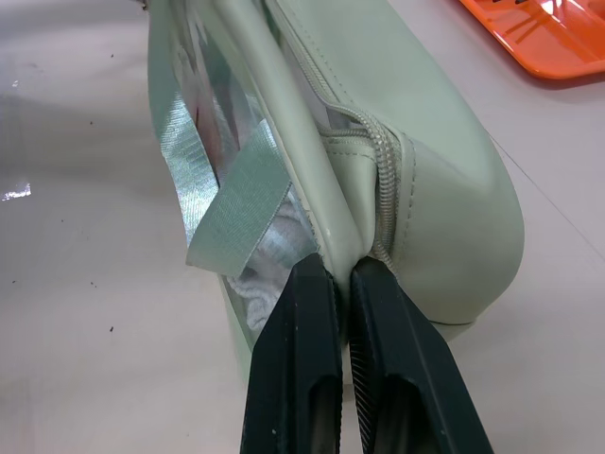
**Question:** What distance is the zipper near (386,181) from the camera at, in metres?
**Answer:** Roughly 0.091 metres.

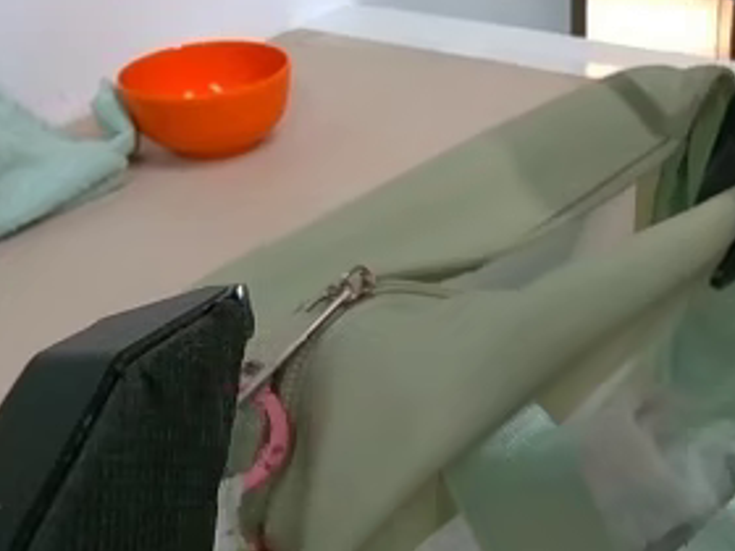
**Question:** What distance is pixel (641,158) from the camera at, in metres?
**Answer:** Roughly 0.247 metres.

